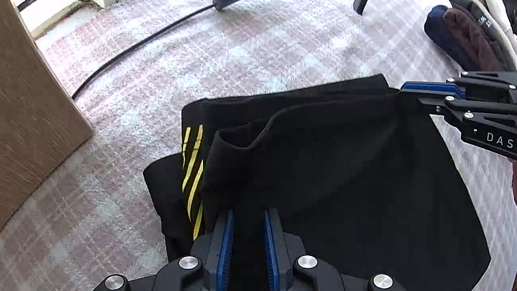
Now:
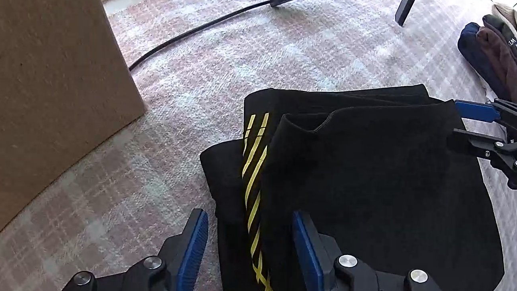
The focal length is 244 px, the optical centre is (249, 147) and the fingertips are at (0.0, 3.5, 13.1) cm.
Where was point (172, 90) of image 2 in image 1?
[117, 108]
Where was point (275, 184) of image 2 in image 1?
[215, 195]
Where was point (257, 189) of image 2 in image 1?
[198, 202]
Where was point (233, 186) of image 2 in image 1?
[173, 202]
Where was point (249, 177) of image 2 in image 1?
[189, 191]
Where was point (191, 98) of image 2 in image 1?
[135, 115]
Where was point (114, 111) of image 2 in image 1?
[63, 137]
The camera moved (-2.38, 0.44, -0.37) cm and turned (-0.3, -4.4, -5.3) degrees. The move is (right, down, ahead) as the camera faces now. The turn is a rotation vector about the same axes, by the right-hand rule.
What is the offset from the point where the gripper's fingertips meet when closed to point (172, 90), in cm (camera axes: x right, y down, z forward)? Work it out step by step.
In image 1: (117, 108)
Lens distortion: too large to triangulate
Depth by eye ≈ 16.0 cm
Right of the camera ≈ -5.3 cm
Down from the camera ≈ -4.0 cm
Offset = (right, down, depth) − fingertips = (-5.3, -4.0, 16.0) − (0.0, 3.5, 13.1) = (-5.3, -7.5, 2.9) cm
Between the fingers? no
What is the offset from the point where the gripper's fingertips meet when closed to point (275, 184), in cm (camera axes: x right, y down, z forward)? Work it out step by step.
In image 1: (215, 195)
Lens distortion: small
Corrected for the turn = (215, 195) rotated by (0.3, 4.4, 5.3) degrees = (230, 191)
Shift in x = 230 − 275 = -45 px
Pixels from centre = 230 − 249 = -19 px
Depth = (focal length × move right − pixels from centre × move ahead) ÷ shift = (244 × (-2.38) − (-19) × (-0.37)) ÷ (-45) = (-580.72 − 7.03) ÷ (-45) = -587.75 ÷ (-45) = 13.1 cm
Right of the camera = (x − centre x) × depth ÷ focal length = (275 − 249) × 13.1 ÷ 244 = 1.4 cm
Down from the camera = (y − centre y) × depth ÷ focal length = (184 − 147) × 13.1 ÷ 244 = 2.0 cm
Offset = (right, down, depth) − fingertips = (1.4, 2.0, 13.1) − (0.0, 3.5, 13.1) = (1.4, -1.5, 0.0) cm
Between the fingers? maybe
